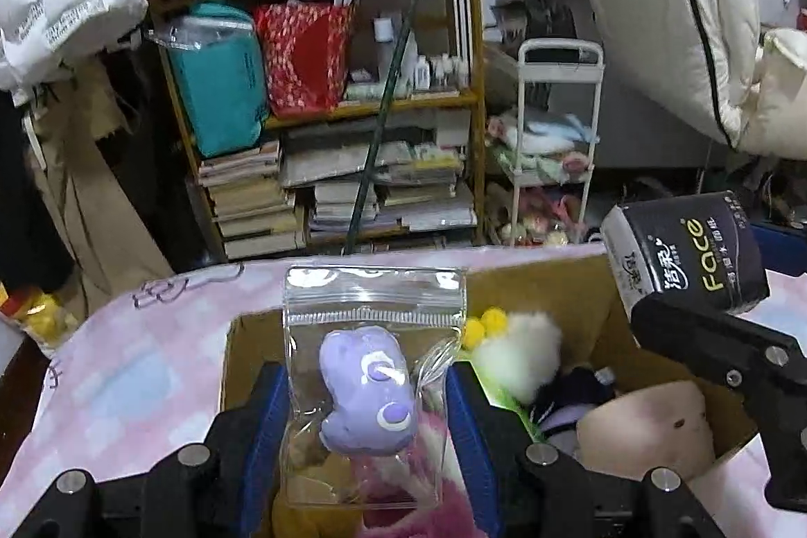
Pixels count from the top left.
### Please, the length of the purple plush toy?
That's around 3.9 cm.

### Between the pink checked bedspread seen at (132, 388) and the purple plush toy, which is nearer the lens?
It's the purple plush toy.

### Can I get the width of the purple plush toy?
Around 2.4 cm across.

